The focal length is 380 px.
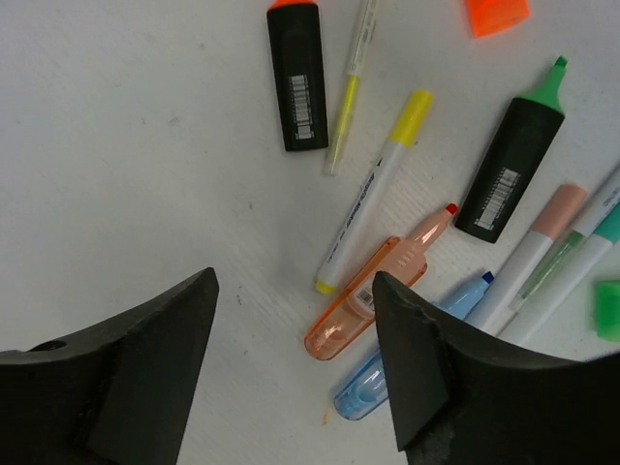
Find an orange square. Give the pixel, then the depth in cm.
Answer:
[496,14], 18.8 cm

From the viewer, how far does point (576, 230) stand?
0.662 feet

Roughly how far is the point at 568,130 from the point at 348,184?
0.121 m

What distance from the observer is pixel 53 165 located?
230 millimetres

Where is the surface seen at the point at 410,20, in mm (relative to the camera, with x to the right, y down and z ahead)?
(54, -117, 203)

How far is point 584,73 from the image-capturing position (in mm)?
198

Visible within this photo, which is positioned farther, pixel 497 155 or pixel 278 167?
pixel 278 167

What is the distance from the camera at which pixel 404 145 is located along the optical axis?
204 millimetres

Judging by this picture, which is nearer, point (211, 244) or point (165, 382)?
point (165, 382)

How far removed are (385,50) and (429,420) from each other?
189 millimetres

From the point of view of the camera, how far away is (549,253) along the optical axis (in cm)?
20.7

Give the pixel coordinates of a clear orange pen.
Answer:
(371, 302)

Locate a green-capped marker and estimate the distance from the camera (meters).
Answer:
(512, 172), 0.194 meters

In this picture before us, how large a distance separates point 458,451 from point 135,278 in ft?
0.697

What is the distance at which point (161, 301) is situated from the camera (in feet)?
0.357

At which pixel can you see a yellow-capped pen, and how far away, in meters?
(376, 192), 0.208 meters

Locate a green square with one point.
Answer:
(608, 309)

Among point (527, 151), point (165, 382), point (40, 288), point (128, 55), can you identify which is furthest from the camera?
point (40, 288)

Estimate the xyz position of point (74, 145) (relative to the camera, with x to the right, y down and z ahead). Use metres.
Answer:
(-0.143, -0.056, 0.228)

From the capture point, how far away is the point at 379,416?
0.754 feet

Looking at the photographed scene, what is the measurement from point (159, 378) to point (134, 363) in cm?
1.6

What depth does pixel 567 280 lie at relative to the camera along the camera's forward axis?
204mm
